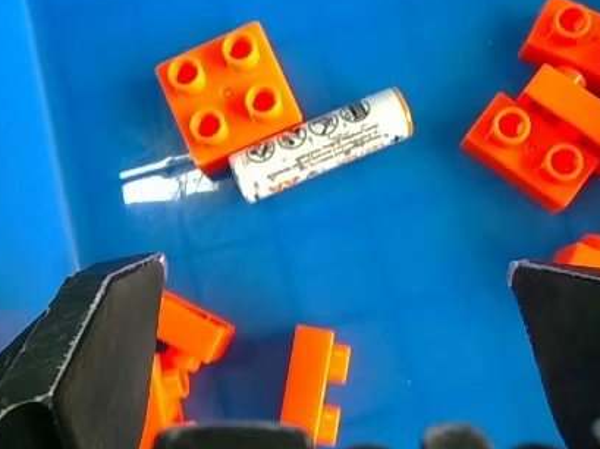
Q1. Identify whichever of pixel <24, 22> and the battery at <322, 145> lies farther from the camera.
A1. Pixel <24, 22>.

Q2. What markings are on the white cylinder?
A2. It has a row of dark circular symbols with small printed text beneath them.

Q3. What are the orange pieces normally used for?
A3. Building toy structures

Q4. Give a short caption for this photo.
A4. Battery among orange toy bricks in a blue bin

